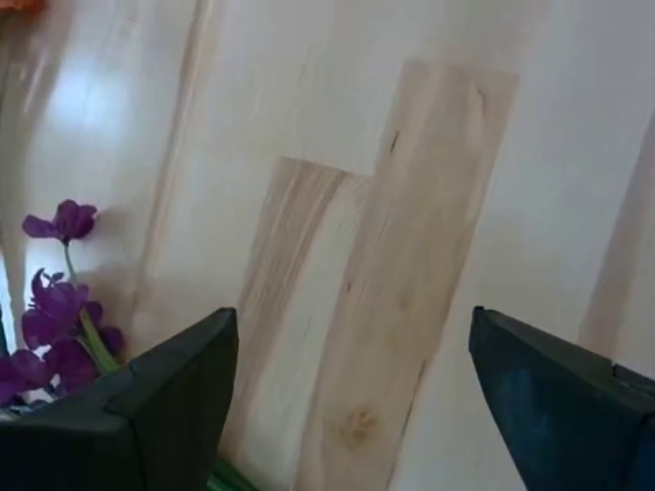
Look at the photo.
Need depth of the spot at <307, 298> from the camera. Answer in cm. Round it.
It's roughly 19 cm from the lens.
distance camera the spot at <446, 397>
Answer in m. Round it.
Estimated at 0.17 m.
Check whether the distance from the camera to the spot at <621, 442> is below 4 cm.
Nope.
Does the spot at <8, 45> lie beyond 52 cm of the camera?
Nope.
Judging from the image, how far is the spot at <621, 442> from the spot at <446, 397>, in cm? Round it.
About 11 cm, straight-line.
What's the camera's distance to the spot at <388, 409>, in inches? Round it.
The depth is 7 in.
